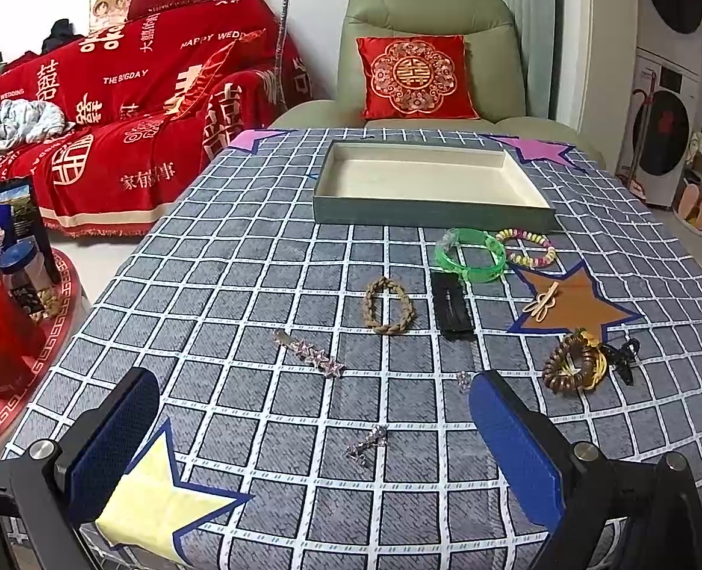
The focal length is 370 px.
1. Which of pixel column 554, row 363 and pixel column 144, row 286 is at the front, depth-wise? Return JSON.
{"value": "pixel column 554, row 363"}
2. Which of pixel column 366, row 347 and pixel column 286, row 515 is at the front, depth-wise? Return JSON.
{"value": "pixel column 286, row 515"}
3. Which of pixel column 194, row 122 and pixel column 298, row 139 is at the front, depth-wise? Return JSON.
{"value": "pixel column 298, row 139"}
